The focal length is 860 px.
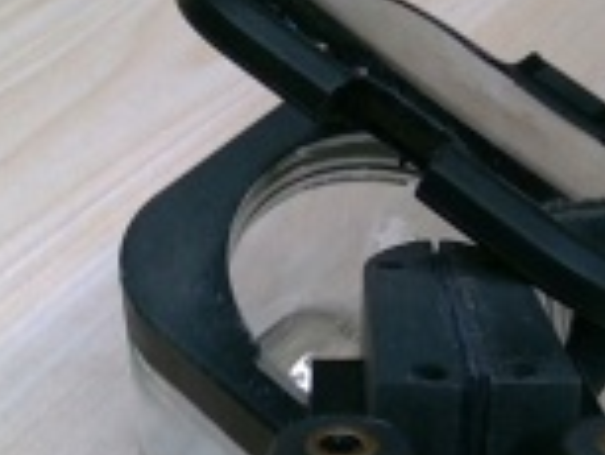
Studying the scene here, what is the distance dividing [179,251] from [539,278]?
0.053 meters

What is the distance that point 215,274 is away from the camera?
12.9 cm

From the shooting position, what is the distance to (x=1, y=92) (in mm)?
258

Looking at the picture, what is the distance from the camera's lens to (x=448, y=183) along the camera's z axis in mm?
107

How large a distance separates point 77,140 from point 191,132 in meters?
0.032

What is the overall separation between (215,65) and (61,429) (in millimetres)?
128

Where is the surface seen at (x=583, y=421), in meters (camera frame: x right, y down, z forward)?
(0.025, 0.017, 0.074)

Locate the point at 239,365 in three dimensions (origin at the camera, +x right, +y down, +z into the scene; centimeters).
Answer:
(-0.9, 1.9, 11.9)

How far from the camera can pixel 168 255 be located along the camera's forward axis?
5.11 inches

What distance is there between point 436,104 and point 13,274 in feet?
0.428

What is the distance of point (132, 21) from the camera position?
0.932ft

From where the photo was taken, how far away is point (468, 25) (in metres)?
0.306

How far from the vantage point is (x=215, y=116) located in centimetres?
26.4

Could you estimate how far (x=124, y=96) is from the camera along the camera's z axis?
0.865ft

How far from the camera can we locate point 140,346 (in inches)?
5.16

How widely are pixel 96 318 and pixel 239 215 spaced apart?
0.093 meters

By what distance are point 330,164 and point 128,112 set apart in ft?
0.410

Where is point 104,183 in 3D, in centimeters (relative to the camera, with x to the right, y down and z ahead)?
(-5.4, -1.1, 24.3)
